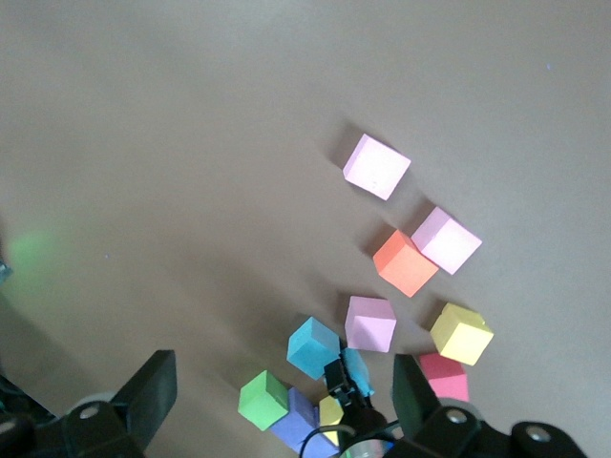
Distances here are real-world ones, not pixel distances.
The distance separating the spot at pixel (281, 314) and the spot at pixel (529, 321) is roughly 417 mm.
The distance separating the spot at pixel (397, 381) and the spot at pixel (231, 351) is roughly 558 mm.
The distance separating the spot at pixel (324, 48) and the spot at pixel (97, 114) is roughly 328 mm.
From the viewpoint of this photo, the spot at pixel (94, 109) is 515 mm away.
